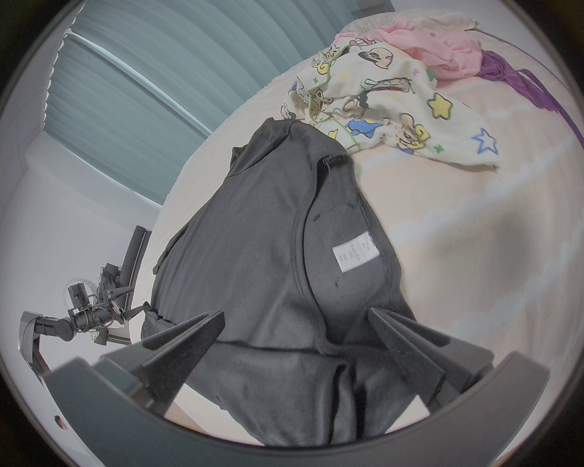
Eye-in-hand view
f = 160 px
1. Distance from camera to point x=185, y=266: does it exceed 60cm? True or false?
False
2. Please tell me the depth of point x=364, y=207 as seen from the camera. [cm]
12.1
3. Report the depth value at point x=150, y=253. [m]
0.650
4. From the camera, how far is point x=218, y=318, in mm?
81
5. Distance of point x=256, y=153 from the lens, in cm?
26.8
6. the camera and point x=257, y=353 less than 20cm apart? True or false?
True
